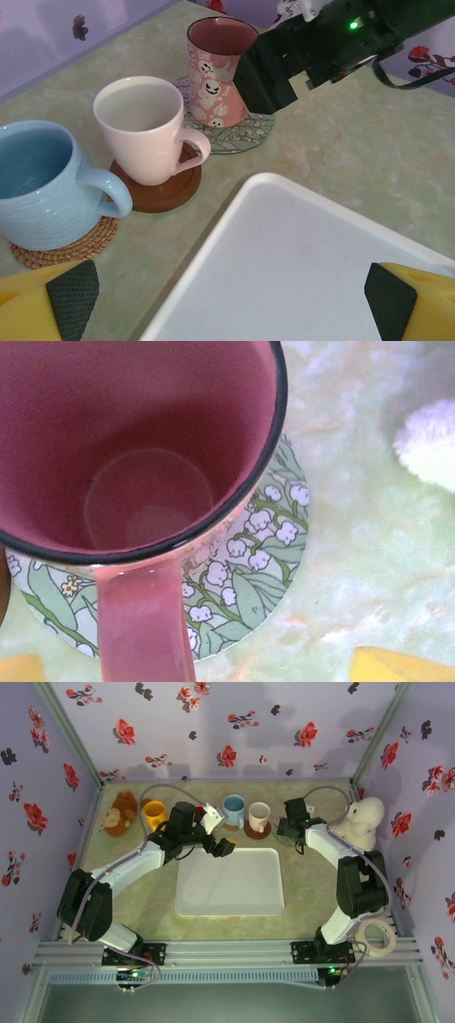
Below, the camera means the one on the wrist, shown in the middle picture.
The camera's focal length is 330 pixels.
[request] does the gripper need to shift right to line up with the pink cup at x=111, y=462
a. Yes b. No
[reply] b. No
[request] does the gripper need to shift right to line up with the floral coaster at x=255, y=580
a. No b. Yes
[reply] b. Yes
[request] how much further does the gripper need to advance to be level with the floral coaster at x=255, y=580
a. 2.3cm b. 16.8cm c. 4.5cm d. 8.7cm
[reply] d. 8.7cm
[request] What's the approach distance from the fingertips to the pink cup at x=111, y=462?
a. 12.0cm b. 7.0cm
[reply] a. 12.0cm
